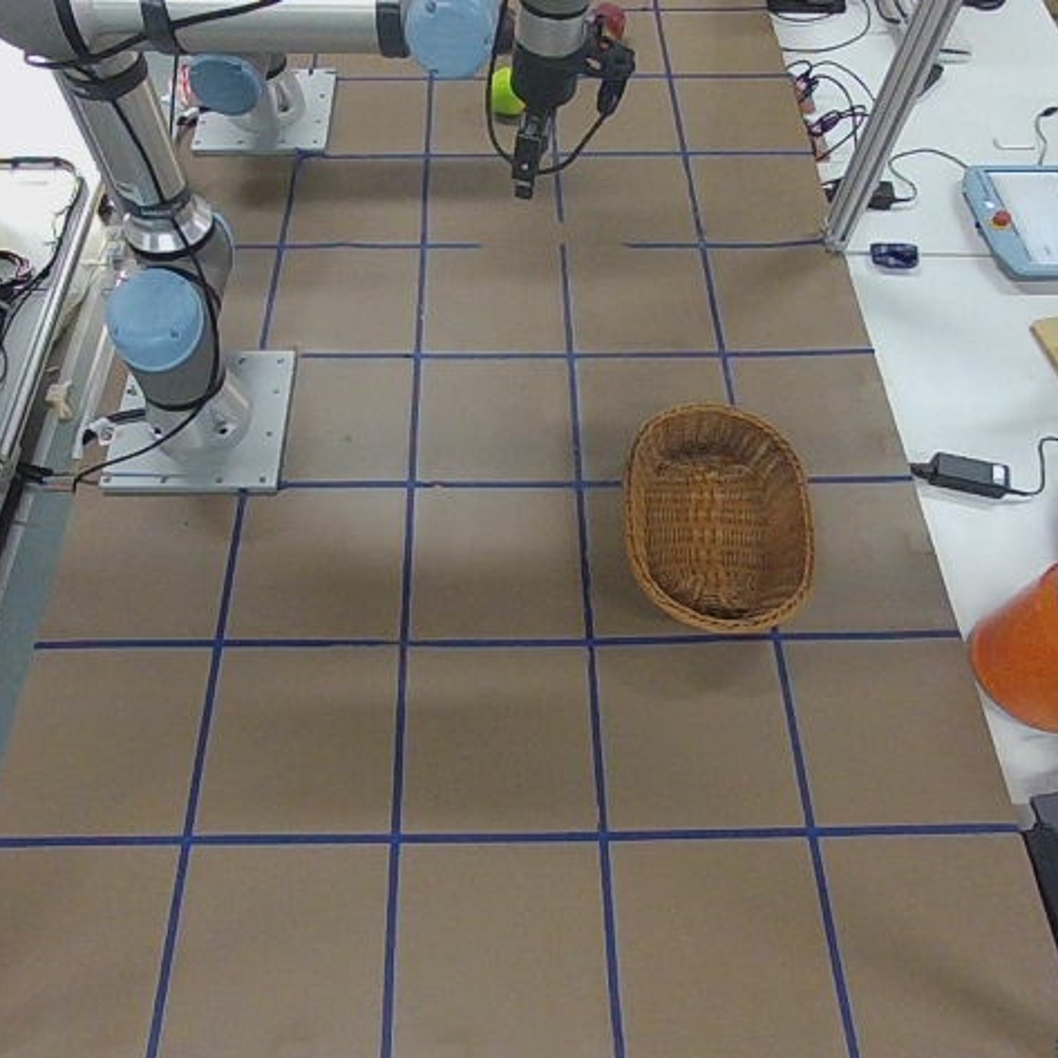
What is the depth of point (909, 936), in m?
0.89
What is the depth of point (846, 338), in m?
1.31
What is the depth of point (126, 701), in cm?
102.8
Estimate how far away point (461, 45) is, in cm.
69.2
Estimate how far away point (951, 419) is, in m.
1.33
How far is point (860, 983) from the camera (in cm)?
87.0
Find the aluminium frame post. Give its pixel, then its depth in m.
(918, 54), 1.108 m
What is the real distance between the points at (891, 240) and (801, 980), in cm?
127.4
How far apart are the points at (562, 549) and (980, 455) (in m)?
0.71
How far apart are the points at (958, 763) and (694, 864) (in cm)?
34.4
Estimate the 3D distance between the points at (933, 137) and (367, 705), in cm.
161.3
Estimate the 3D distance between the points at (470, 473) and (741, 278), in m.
0.59
